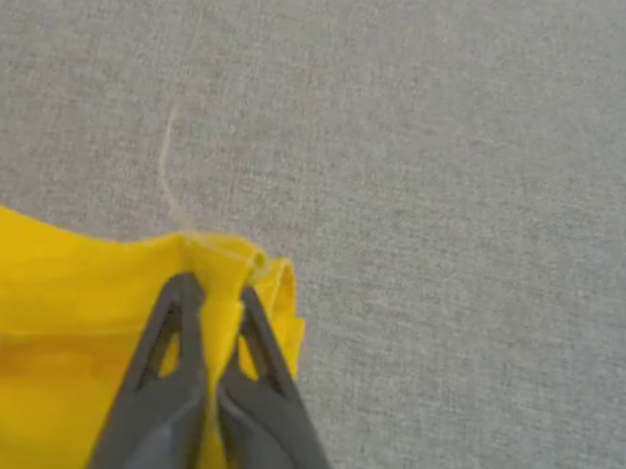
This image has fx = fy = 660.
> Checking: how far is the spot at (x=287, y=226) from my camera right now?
That's 18.4 centimetres.
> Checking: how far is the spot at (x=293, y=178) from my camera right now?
That's 19.3 centimetres.
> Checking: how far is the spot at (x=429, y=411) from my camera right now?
That's 16.9 centimetres.
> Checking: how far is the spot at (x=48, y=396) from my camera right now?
That's 13.4 centimetres.
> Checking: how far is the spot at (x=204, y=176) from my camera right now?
That's 18.5 centimetres.
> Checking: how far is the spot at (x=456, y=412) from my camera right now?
That's 17.1 centimetres.
